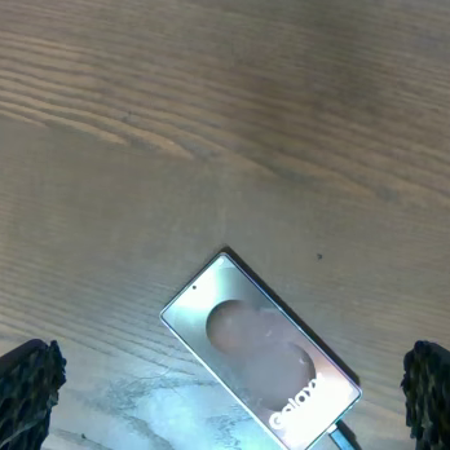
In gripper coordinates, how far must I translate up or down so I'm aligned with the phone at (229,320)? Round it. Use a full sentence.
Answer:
In the gripper frame, the vertical correction needed to align with the phone at (229,320) is 16 cm down.
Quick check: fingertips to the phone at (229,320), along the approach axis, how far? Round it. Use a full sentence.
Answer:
Only counting the approach direction, the phone at (229,320) is forward of the fingertip plane by 21 cm.
